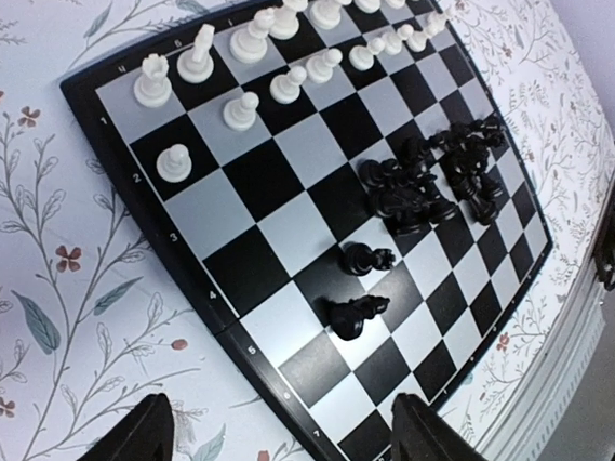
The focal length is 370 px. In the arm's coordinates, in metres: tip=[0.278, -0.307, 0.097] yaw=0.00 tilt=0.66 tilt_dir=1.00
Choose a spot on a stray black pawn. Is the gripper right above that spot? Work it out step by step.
Stray black pawn: at (362, 259)
Going straight down, the gripper lands at: (212, 346)
Gap right in the image ≈ 0.071 m
Gap up in the image ≈ 0.044 m
Image right, in the arm's axes = (cos(yaw), sin(yaw)) = (cos(0.00), sin(0.00)) = (1.000, 0.000)
Image up, in the arm's axes = (-sin(yaw), cos(yaw)) = (0.000, 1.000)
Move = gap right × image right + gap up × image up = 0.071 × (1.000, 0.000) + 0.044 × (0.000, 1.000) = (0.071, 0.044) m
Goal = tip + move = (0.278, -0.307) + (0.071, 0.044) = (0.349, -0.263) m
Length of the move = √(0.071² + 0.044²) = 0.084 m
Lined up (within 0.02 m)? 0.084 ≥ 0.02, so no
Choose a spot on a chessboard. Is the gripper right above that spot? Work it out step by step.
Chessboard: at (252, 235)
Going straight down, the gripper lands at: (212, 346)
Gap right in the image ≈ 0.016 m
Gap up in the image ≈ 0.055 m
Image right, in the arm's axes = (cos(yaw), sin(yaw)) = (cos(0.00), sin(0.00)) = (1.000, 0.000)
Image up, in the arm's axes = (-sin(yaw), cos(yaw)) = (0.000, 1.000)
Move = gap right × image right + gap up × image up = 0.016 × (1.000, 0.000) + 0.055 × (0.000, 1.000) = (0.016, 0.055) m
Goal = tip + move = (0.278, -0.307) + (0.016, 0.055) = (0.294, -0.252) m
Length of the move = √(0.016² + 0.055²) = 0.057 m
Lined up (within 0.02 m)? 0.057 ≥ 0.02, so no
